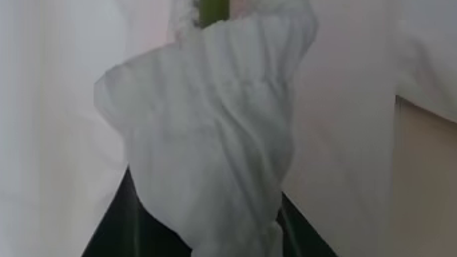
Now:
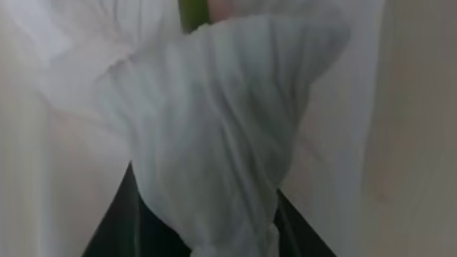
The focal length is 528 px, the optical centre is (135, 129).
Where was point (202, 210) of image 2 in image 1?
moved
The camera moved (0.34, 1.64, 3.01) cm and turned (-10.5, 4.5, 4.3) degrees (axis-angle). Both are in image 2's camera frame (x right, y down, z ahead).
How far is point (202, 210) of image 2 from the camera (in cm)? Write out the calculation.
In image 1: it moved, so can't triangulate
Depth by eye: about 6.1 cm
